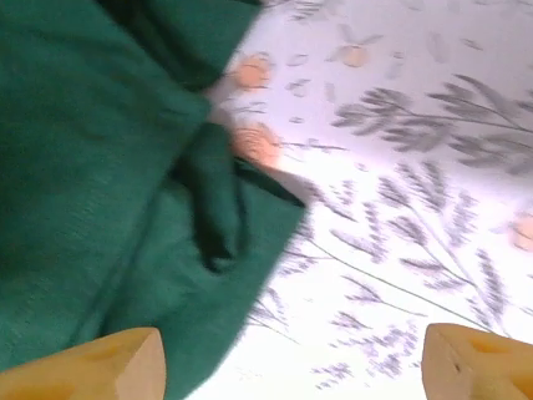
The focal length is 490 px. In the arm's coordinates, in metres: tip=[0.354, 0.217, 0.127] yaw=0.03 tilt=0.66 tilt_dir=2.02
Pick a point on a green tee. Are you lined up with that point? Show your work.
Green tee: pixel (21, 112)
Where the gripper would land, going straight down: (374, 290)
Gap right in the image ≈ -0.128 m
Gap up in the image ≈ 0.072 m
Image right, in the arm's axes = (cos(yaw), sin(yaw)) = (cos(0.03), sin(0.03)) = (1.000, 0.030)
Image up, in the arm's axes = (-sin(yaw), cos(yaw)) = (-0.030, 1.000)
Move = gap right × image right + gap up × image up = -0.128 × (1.000, 0.030) + 0.072 × (-0.030, 1.000) = (-0.130, 0.068) m
Target = tip + move = (0.354, 0.217) + (-0.130, 0.068) = (0.224, 0.285) m
Length of the move = √((-0.130)² + 0.068²) = 0.147 m
Lined up (within 0.02 m)? 0.147 ≥ 0.02, so no
